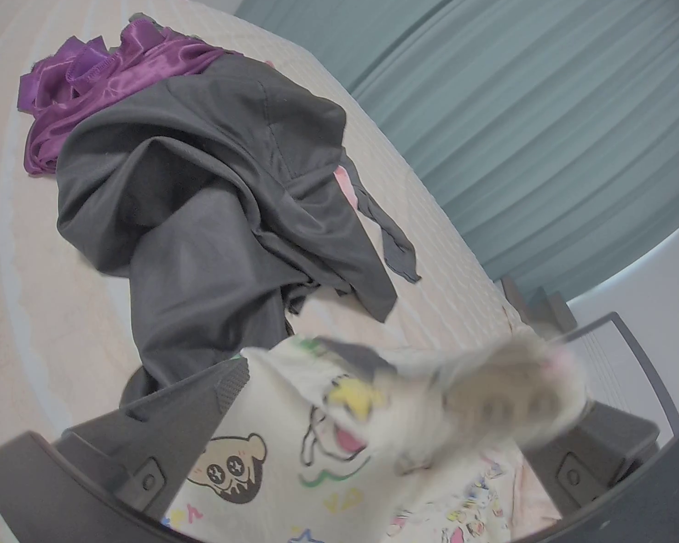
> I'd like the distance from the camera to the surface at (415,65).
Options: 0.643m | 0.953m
0.953m
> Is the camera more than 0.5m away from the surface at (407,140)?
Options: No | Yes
Yes
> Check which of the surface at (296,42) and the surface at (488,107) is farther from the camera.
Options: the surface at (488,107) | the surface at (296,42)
the surface at (296,42)
